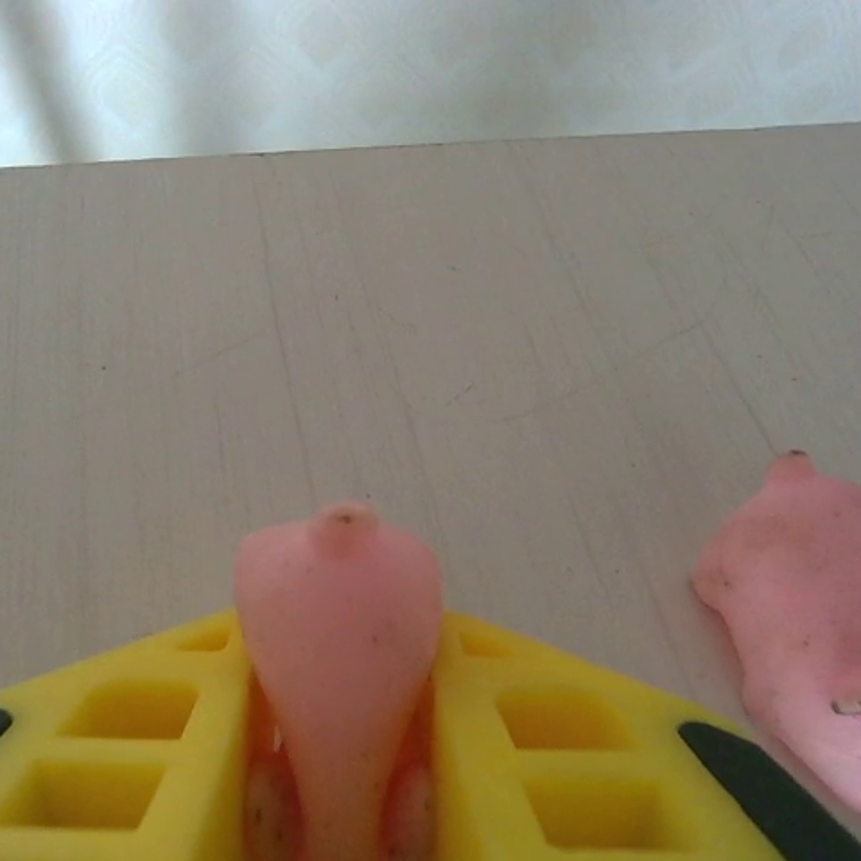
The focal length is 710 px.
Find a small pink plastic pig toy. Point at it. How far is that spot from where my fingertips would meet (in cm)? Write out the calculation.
Where the fingertips would meet: pixel (347, 646), depth ≈ 9.5 cm
Small pink plastic pig toy: pixel (806, 574), depth ≈ 9.6 cm
Ahead = object depth - fingertip depth = 9.6 - 9.5 = 0.1 cm
Right of the fingertips ≈ 6.3 cm
Down from the fingertips ≈ -0.9 cm
Straight-line distance = √(ahead² + right² + down²) = √(0.1² + 6.3² + (-0.9)²) = 6.4 cm
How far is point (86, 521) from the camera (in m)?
0.11
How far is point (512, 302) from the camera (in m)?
0.14
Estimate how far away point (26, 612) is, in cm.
10.5
